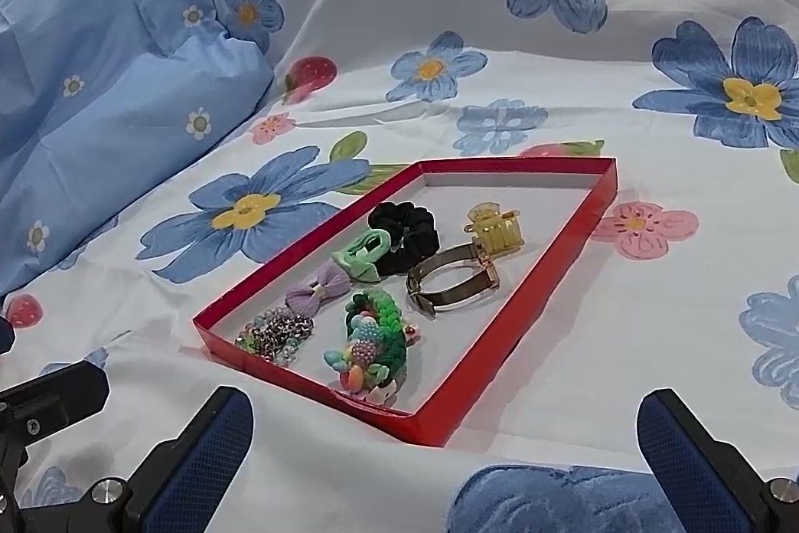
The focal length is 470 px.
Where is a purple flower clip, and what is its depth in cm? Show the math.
Position in the image: (331, 284)
Edge pixels: (292, 309), (345, 271)
Size in pixels = √((345 − 292)² + (309 − 271)²) = 65 px
Real size ≈ 4.8 cm
Distance from the camera = focal length × real size ÷ size in pixels = 470 × 4.8 ÷ 65 = 34.7 cm
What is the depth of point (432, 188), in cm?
47.7
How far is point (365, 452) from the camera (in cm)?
16.9
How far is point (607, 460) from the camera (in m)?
0.175
